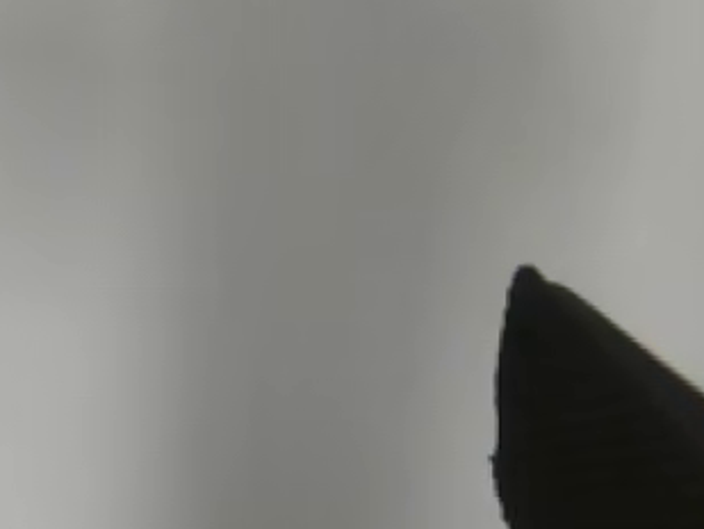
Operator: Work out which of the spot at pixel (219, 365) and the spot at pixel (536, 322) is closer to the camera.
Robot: the spot at pixel (536, 322)
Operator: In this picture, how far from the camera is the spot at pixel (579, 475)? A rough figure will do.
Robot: approximately 106 mm
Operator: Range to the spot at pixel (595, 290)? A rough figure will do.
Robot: approximately 241 mm
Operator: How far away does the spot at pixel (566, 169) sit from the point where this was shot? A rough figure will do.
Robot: approximately 237 mm
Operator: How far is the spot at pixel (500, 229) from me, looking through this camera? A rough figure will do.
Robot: approximately 235 mm
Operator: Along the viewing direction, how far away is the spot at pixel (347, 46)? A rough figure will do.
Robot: approximately 225 mm
